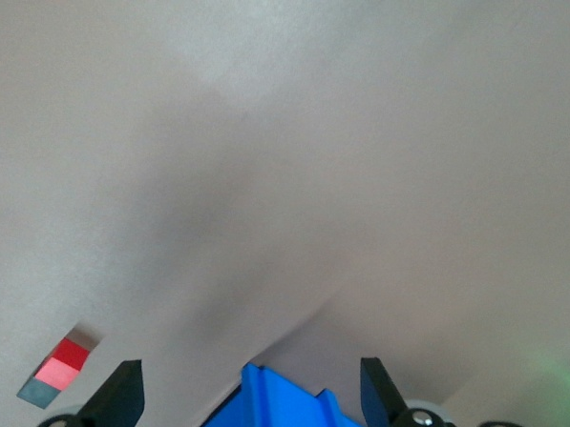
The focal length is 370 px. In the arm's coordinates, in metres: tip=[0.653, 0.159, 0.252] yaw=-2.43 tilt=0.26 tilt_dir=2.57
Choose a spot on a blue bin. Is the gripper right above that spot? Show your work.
Blue bin: at (270, 418)
Going straight down, the gripper lands at: (244, 200)
Offset right in the picture ≈ 0.017 m
Offset up in the picture ≈ -0.214 m
Picture right, in the arm's axes = (cos(yaw), sin(yaw)) = (cos(-2.43), sin(-2.43)) = (-0.757, -0.653)
Picture up, in the arm's axes = (-sin(yaw), cos(yaw)) = (0.653, -0.757)
Move = offset right · picture right + offset up · picture up = 0.017 · (-0.757, -0.653) + (-0.214) · (0.653, -0.757) = (-0.153, 0.151) m
New position = tip + move = (0.653, 0.159) + (-0.153, 0.151) = (0.500, 0.310) m
Distance to move = √((-0.153)² + 0.151²) = 0.215 m
Lined up (within 0.02 m)? 0.215 ≥ 0.02, so no
